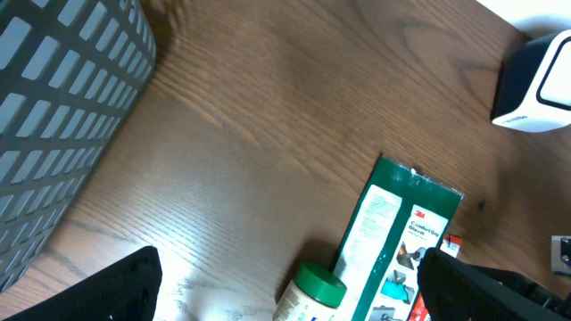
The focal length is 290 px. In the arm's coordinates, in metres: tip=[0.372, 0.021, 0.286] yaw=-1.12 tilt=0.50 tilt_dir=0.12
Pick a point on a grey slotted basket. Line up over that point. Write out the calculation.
Grey slotted basket: pixel (78, 48)
Where the gripper would land: (247, 189)
Offset right in the image ≈ -0.119 m
Offset up in the image ≈ 0.108 m
Image right, in the arm's axes = (cos(yaw), sin(yaw)) = (cos(-1.12), sin(-1.12)) = (0.436, -0.900)
Image up, in the arm's axes = (-sin(yaw), cos(yaw)) = (0.900, 0.436)
Move = offset right · image right + offset up · image up = -0.119 · (0.436, -0.900) + 0.108 · (0.900, 0.436) = (0.045, 0.154) m
Target = tip + move = (0.372, 0.021) + (0.045, 0.154) = (0.417, 0.175) m
Length of the move = √(0.045² + 0.154²) = 0.160 m
Lined up already (within 0.02 m)? 0.160 ≥ 0.02, so no
